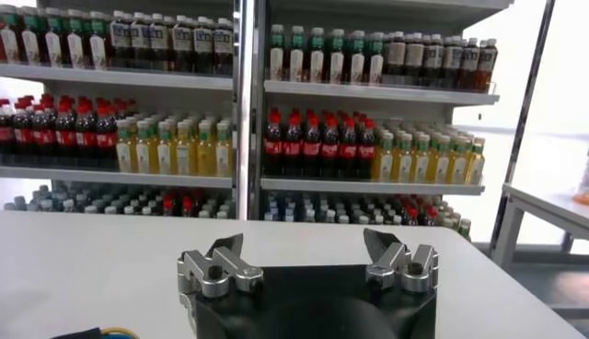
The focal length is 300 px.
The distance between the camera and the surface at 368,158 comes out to 1175mm.
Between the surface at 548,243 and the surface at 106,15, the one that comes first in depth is the surface at 106,15.
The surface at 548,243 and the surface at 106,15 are 2793mm apart.
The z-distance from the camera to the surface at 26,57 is 1058mm.
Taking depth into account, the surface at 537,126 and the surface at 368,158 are 1349mm apart.
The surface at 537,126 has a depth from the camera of 1805mm.
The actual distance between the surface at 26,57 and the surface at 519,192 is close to 1744mm.
